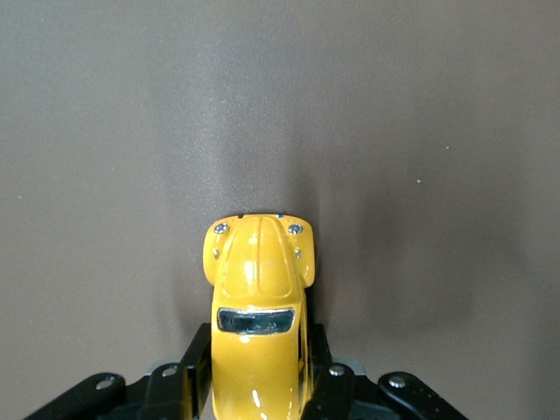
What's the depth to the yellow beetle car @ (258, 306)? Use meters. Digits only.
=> 0.126
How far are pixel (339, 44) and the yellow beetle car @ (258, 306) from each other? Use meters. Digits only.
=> 0.114
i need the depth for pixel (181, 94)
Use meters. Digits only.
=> 0.151
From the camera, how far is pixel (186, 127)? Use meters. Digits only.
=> 0.153
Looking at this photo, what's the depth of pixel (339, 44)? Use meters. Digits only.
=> 0.145
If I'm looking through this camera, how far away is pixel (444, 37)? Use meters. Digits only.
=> 0.142
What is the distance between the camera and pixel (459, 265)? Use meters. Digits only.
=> 0.153
